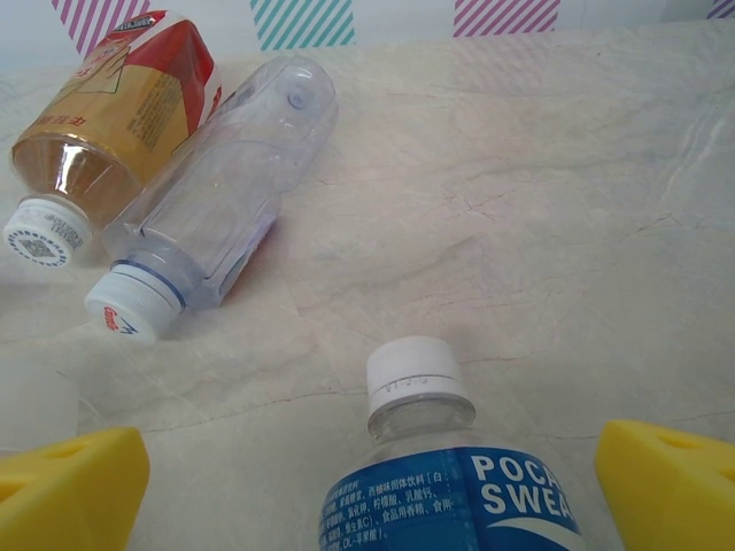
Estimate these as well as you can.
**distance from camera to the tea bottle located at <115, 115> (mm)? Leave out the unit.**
226

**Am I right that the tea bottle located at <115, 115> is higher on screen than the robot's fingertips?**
yes

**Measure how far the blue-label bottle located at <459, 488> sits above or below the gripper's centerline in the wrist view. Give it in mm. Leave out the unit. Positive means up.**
-11

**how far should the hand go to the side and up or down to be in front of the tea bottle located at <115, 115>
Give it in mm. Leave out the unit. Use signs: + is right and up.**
[-127, +46]

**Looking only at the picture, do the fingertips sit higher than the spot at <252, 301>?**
no

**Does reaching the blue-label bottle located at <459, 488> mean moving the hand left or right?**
right

